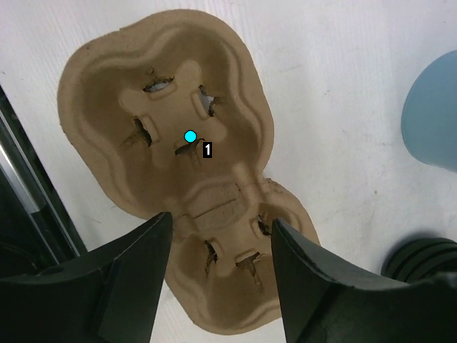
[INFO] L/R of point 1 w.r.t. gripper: Left.
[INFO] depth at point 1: 193 millimeters.
